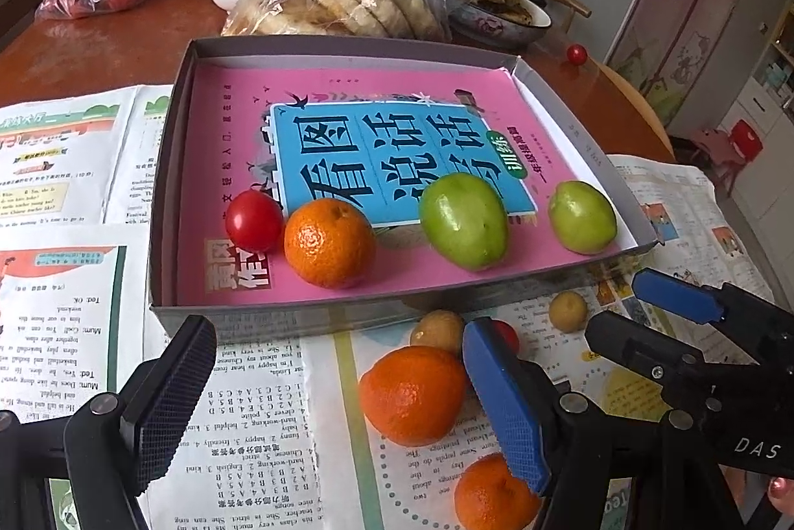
toward the tray at pixel 363,122, the camera-relative depth direction for the cherry tomato at pixel 252,215: farther
Pushing the tray at pixel 363,122 to the tangerine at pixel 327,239 moves it, in depth from the camera, closer
Along the image's vertical axis, the cherry tomato at pixel 252,215 is displaced from the tray at pixel 363,122 in this direction: down.
Looking at the image, the tangerine is positioned relative to the tray at pixel 363,122 in this vertical direction: down.
